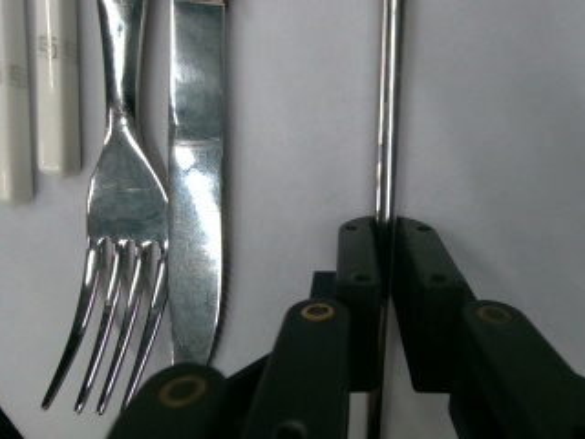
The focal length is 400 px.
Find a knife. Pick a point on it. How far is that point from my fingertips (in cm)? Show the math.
Where the fingertips would meet: pixel (374, 242), depth: about 11.2 cm
Knife: pixel (196, 183), depth: about 10.2 cm
Forward = object depth - fingertip depth = 10.2 - 11.2 = -1.0 cm
Right of the fingertips: about -4.6 cm
Down from the fingertips: about -1.6 cm
Straight-line distance = sqrt(forward^2 + right^2 + down^2) = sqrt((-1.0)^2 + (-4.6)^2 + (-1.6)^2) = 5.0 cm
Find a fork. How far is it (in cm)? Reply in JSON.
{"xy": [125, 211], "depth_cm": 10.2}
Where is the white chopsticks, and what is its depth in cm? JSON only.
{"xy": [24, 101], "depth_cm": 10.0}
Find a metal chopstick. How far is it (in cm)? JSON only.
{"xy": [386, 110], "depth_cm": 10.1}
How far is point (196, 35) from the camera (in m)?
0.10
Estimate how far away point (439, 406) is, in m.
0.11
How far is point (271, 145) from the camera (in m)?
0.10
